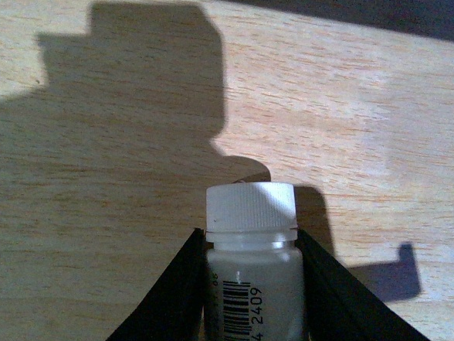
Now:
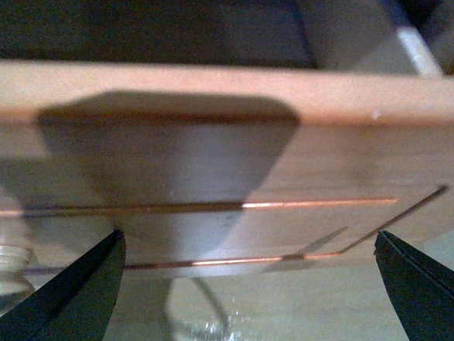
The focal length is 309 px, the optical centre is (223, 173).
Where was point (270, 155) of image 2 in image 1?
moved
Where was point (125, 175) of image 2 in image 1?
moved
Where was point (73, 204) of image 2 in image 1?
moved
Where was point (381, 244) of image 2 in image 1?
on the gripper
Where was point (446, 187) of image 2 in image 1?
out of view
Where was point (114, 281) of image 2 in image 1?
on the gripper
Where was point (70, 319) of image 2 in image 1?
on the gripper
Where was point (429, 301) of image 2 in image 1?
on the gripper
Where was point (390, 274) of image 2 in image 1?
on the gripper
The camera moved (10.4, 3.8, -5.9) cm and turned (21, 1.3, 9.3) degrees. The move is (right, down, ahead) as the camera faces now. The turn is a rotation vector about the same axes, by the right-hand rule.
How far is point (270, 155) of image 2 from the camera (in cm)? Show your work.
Match in image 1: it moved, so can't triangulate
Depth ≈ 6.7 cm
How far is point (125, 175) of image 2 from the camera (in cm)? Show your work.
Match in image 1: it moved, so can't triangulate
Depth ≈ 7.0 cm
